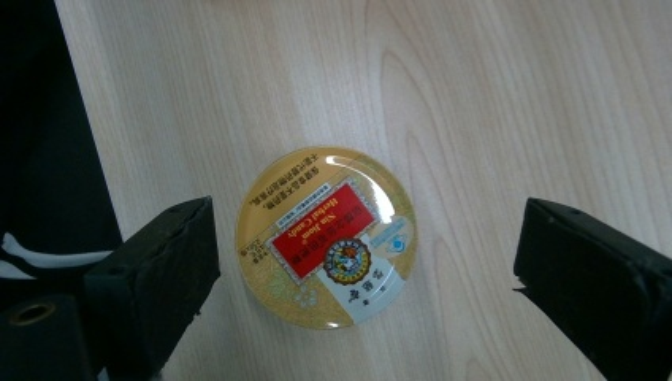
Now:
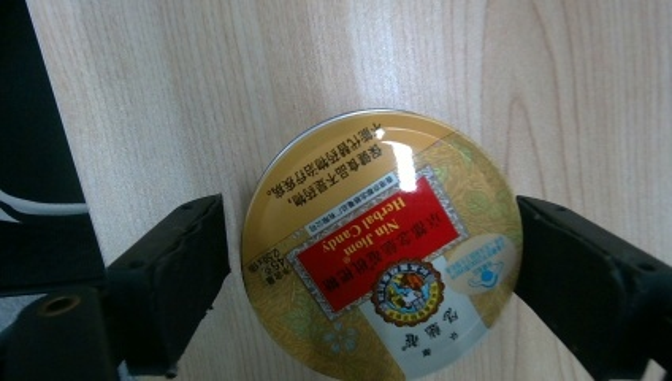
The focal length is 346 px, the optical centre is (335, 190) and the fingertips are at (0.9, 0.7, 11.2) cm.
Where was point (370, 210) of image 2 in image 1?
[316, 208]
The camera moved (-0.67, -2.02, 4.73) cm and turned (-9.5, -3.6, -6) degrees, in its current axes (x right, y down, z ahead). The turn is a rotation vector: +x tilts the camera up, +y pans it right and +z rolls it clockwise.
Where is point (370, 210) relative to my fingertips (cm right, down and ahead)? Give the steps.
Same point in image 1: (316, 208)
Lens distortion: small
Corrected for the turn = (316, 208) rotated by (9.5, 3.6, 6) degrees = (339, 150)
Parallax in y = 150 - 210 = -60 px
Pixels from centre = 150 - 190 = -40 px
Depth = (focal length * move down - pixels from centre * move ahead) / parallax = (346 * (-2.02) - (-40) * 4.73) / (-60) = (-698.92 - (-189.2)) / (-60) = -509.72 / (-60) = 8.5 cm
Right of the camera = (x - centre x) * depth / focal length = (370 - 335) * 8.5 / 346 = 0.9 cm
Down from the camera = (y - centre y) * depth / focal length = (210 - 190) * 8.5 / 346 = 0.5 cm
Offset = (right, down, depth) - fingertips = (0.9, 0.5, 8.5) - (0.9, 0.7, 11.2) = (0.0, -0.2, -2.7) cm
Between the fingers? maybe
